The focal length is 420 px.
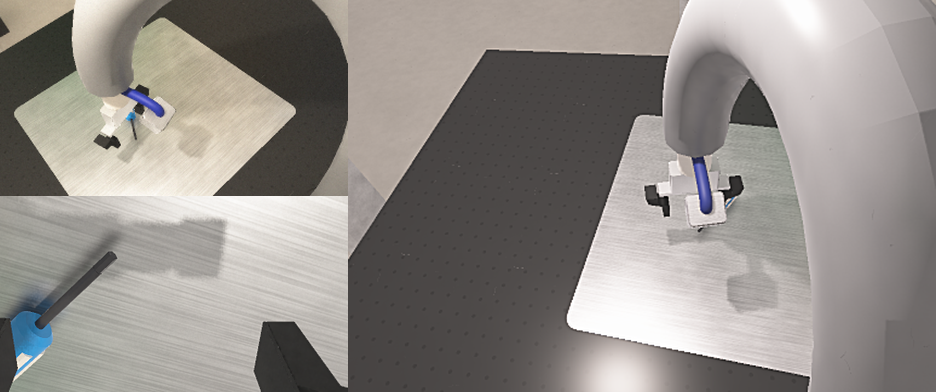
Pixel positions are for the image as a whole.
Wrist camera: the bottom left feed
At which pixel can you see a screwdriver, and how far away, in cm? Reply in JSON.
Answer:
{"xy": [38, 326], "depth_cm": 18.7}

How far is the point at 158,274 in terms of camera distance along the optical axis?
0.630 feet

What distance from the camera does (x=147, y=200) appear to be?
0.17m

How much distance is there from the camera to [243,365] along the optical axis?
0.22 metres

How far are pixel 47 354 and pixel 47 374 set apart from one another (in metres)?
0.01

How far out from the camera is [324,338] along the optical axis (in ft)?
0.71

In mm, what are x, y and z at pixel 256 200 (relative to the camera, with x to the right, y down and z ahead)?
(34, -39, 176)

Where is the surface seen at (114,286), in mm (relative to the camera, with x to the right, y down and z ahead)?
(-28, -4, 194)

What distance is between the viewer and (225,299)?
20.1 centimetres

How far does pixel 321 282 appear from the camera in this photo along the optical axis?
0.20 m

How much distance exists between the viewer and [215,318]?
8.12 inches

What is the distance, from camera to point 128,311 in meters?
0.20
